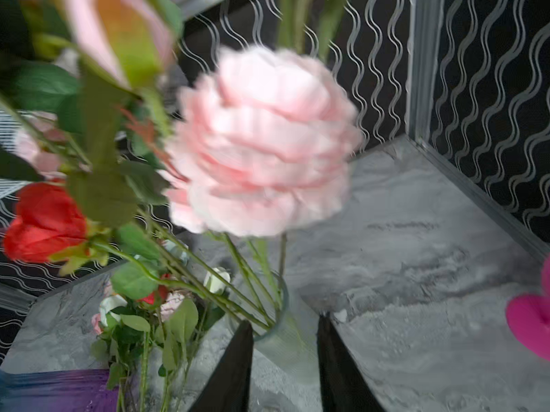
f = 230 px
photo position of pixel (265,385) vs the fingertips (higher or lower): lower
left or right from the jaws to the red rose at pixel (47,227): left
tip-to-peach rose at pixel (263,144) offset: left 0 inches / up 3 inches / forward 0 inches
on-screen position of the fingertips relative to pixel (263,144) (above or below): below
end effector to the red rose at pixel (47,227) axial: 3 inches
